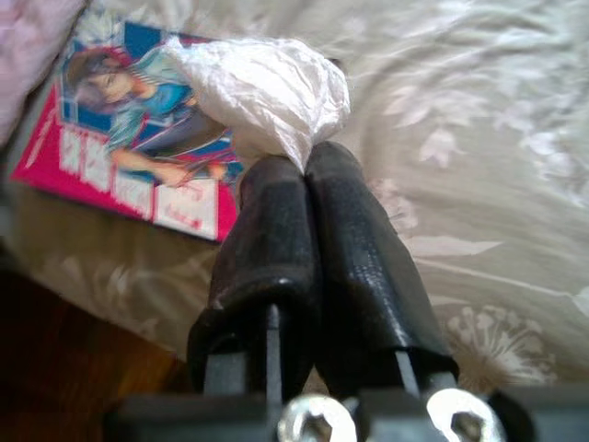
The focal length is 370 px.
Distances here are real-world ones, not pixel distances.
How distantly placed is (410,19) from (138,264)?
29.5 centimetres

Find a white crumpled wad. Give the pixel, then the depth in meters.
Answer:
[262, 92], 0.087 meters

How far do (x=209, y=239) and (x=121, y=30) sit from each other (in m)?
0.18

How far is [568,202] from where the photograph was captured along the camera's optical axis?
0.26m

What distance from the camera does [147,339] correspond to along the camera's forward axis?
0.983ft

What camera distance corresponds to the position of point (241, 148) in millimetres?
94

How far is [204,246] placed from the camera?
26.1 cm

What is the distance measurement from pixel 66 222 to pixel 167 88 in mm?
126

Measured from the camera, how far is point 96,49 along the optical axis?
0.29 m

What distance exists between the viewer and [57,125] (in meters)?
0.27

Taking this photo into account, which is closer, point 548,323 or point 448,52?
point 548,323

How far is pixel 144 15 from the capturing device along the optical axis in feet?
1.01

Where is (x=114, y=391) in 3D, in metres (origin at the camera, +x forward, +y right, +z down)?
(0.720, -0.345, 0.342)

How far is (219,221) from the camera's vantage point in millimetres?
251

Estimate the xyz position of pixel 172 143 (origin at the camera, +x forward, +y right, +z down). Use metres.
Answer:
(0.266, -0.085, -0.053)

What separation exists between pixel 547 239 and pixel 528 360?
0.270ft

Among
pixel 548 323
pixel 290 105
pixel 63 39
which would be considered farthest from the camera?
pixel 63 39

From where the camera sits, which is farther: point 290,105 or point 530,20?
point 530,20
